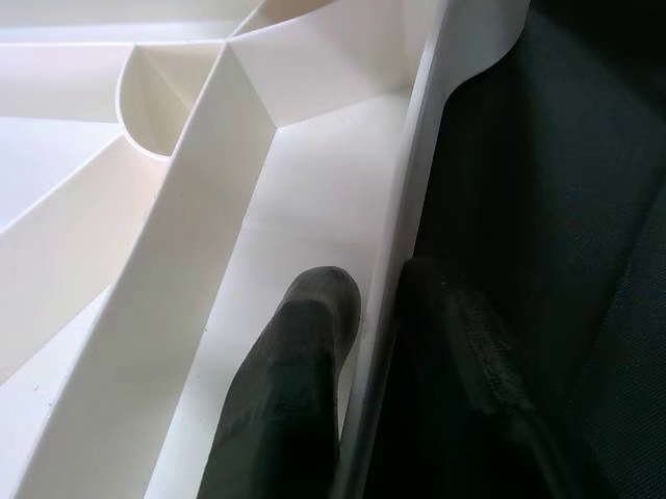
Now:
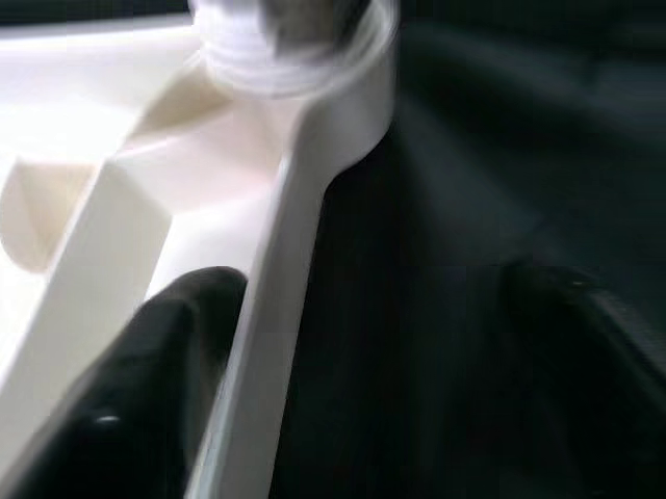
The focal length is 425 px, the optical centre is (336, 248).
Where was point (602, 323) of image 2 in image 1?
on the gripper
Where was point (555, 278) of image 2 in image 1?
on the gripper
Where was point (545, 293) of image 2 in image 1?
on the gripper
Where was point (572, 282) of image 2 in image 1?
on the gripper
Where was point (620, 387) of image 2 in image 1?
on the gripper
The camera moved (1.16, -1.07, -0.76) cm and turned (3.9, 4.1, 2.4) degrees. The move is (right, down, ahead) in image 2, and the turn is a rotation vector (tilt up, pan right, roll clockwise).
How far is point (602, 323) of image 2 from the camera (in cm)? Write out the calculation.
In image 1: it moves with the camera, so can't triangulate
Estimated depth ≈ 6.7 cm
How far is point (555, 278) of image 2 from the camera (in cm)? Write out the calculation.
In image 1: it moves with the camera, so can't triangulate
Estimated depth ≈ 8.1 cm
